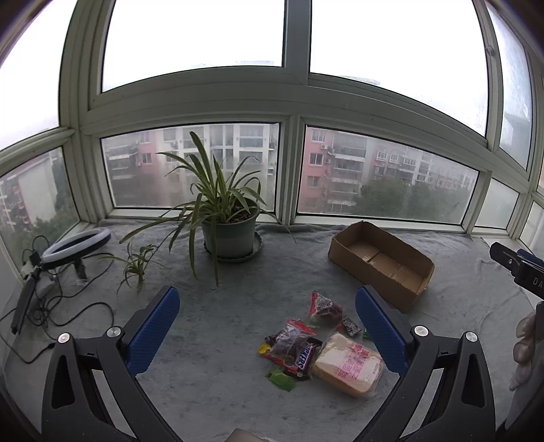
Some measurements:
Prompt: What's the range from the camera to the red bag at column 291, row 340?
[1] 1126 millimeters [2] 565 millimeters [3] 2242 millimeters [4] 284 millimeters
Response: [4]

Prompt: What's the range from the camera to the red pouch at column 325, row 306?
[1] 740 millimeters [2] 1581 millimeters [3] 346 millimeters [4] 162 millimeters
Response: [3]

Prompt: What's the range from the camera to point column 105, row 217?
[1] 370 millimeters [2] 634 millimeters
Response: [2]

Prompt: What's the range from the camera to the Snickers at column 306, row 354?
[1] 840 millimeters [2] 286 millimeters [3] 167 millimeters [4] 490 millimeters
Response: [2]

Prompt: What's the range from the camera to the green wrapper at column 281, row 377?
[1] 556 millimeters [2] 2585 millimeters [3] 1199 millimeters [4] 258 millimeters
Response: [4]

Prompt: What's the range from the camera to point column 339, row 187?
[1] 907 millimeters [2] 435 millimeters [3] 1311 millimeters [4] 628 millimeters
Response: [4]

